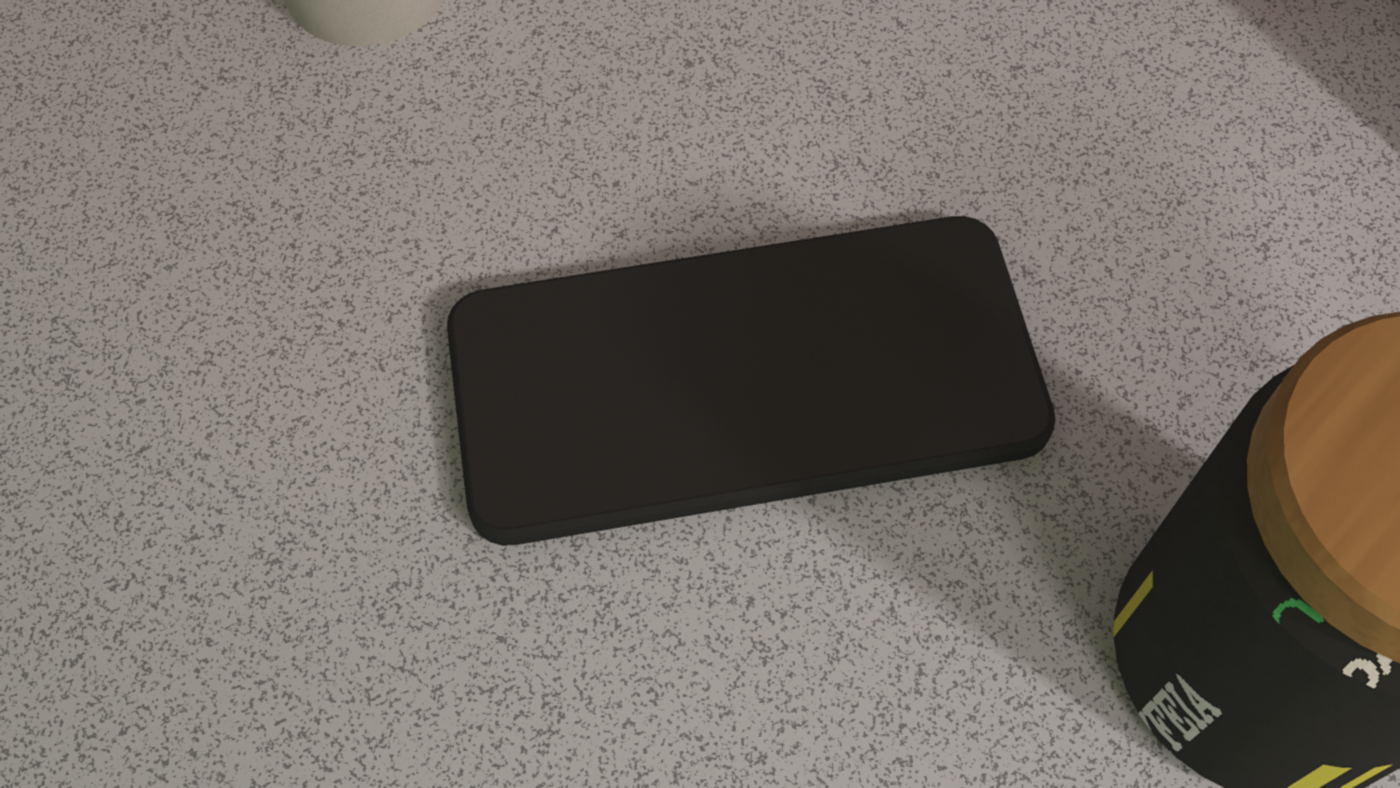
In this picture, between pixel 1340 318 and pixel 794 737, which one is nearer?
pixel 794 737

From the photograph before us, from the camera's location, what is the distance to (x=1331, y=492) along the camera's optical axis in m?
0.239

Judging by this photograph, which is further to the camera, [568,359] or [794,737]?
[568,359]

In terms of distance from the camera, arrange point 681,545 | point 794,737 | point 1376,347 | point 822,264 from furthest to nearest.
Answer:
point 822,264 → point 681,545 → point 794,737 → point 1376,347

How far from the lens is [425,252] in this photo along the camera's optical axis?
389 mm

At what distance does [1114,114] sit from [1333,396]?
7.09 inches

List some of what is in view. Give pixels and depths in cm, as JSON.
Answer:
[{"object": "phone", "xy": [741, 379], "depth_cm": 36.1}]

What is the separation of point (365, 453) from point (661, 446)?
76mm

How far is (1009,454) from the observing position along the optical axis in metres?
0.352

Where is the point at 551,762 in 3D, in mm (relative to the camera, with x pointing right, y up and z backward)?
(-34, -84, -324)

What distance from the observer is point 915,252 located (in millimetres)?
378

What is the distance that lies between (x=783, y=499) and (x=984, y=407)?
0.055 meters

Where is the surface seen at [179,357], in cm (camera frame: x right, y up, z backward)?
(-13.7, 1.0, -37.5)

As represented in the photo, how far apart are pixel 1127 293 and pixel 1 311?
0.987 ft

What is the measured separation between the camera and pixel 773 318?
36.9 centimetres

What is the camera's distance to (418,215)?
39.5cm

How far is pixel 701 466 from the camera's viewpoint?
0.349 metres

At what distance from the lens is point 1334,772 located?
286 millimetres
